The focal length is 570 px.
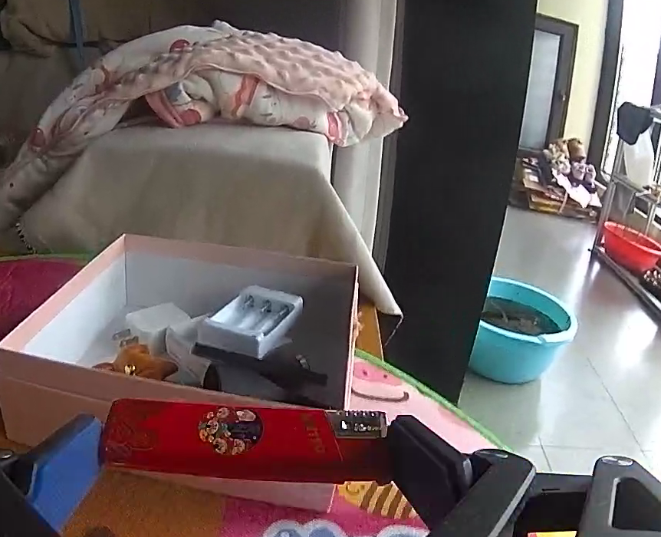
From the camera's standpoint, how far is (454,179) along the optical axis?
1078 mm

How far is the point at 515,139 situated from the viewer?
1.077 meters

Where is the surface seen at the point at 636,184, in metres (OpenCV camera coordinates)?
(1.419, -0.388, 2.351)

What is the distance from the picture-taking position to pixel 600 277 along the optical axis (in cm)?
231.9

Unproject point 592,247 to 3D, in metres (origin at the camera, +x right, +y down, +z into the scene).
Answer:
(1.301, -0.111, 2.623)

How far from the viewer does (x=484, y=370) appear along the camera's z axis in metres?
1.432

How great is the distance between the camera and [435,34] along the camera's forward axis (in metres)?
0.940

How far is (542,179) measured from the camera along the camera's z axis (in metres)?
3.231

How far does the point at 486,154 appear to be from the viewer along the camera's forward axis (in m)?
1.069

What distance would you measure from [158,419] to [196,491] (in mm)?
180

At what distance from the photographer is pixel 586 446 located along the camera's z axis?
4.150 feet

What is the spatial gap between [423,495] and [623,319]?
7.039 ft

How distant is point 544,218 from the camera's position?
3024 mm

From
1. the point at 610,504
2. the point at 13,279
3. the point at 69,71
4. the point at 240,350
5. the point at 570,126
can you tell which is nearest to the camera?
the point at 610,504

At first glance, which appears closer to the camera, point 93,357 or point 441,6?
point 93,357

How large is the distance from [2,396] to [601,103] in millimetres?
3854

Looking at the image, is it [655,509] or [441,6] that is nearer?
[655,509]

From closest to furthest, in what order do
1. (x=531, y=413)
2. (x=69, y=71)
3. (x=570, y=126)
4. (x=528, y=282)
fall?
(x=69, y=71), (x=531, y=413), (x=528, y=282), (x=570, y=126)

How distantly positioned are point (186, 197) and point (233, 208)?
48 mm

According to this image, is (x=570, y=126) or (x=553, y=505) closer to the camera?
(x=553, y=505)

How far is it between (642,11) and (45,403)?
349.4cm

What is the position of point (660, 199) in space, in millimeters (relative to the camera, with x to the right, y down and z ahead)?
(1398, -295, 2106)

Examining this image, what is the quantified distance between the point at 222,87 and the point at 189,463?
500 millimetres
